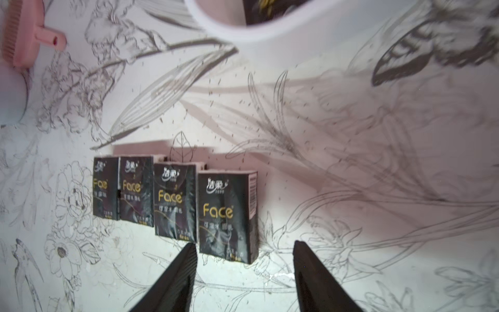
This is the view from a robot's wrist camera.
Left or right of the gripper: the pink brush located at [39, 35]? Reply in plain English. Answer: To center on the pink brush located at [39, 35], the arm must translate left.
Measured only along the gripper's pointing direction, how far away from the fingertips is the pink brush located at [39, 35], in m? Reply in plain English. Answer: The gripper's remaining advance to be level with the pink brush located at [39, 35] is 0.262m.
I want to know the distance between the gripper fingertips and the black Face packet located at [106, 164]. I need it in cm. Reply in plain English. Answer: The black Face packet located at [106, 164] is located 17.7cm from the end effector's fingertips.
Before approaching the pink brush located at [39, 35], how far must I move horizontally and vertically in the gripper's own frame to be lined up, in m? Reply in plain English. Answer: In the gripper's frame, pointing the fingers straight at the pink brush located at [39, 35] calls for a shift of 0.333m to the left and 0.120m up.
